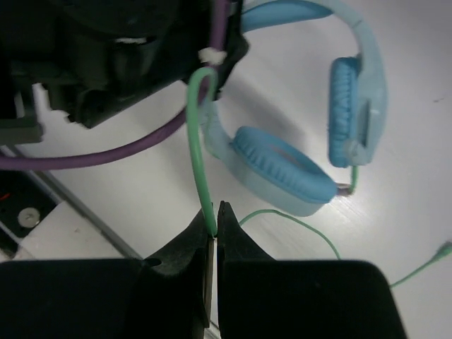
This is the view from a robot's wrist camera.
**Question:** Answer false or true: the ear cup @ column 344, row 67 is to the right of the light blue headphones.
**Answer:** true

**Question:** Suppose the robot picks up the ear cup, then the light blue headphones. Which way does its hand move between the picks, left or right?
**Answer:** left

